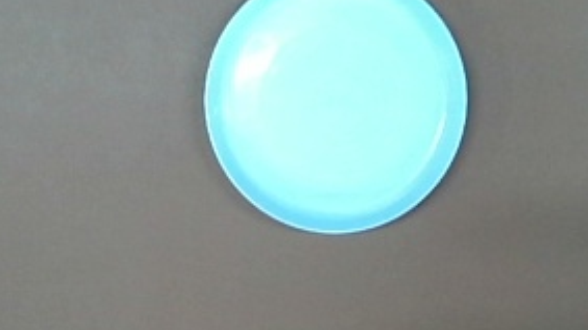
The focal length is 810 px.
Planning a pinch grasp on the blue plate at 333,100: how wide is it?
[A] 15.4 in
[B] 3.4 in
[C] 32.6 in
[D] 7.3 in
D
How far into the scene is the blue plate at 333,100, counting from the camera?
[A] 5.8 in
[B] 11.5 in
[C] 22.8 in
C
